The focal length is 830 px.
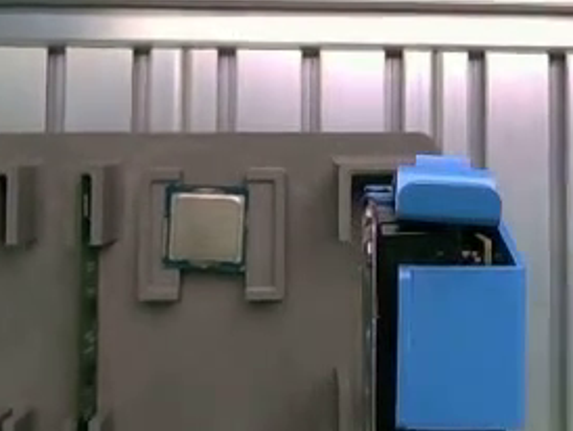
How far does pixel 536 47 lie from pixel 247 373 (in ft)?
0.671

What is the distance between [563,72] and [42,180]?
248 millimetres

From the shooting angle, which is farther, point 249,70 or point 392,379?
point 249,70

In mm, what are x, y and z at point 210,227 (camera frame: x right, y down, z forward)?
(-33, 4, 374)

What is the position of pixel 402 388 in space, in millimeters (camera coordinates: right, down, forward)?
(17, 25, 124)

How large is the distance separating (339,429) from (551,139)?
0.168 metres

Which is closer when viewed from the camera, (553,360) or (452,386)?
(452,386)

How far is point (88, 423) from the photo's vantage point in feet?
1.225

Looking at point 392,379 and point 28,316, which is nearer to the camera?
point 392,379

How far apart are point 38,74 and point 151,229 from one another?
9.1 cm

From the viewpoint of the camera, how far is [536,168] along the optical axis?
15.23 inches

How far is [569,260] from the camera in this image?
38.8cm

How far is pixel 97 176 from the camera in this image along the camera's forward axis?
364 mm

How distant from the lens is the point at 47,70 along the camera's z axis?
39.4 centimetres

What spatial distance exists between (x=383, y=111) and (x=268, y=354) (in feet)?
0.406

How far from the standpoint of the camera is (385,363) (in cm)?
13.2

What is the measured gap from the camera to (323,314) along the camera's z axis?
0.386 metres

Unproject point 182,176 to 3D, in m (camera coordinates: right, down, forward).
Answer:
(-0.046, -0.018, 0.380)

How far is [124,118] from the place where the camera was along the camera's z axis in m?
0.391

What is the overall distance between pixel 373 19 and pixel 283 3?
0.142ft

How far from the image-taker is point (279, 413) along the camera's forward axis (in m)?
0.390
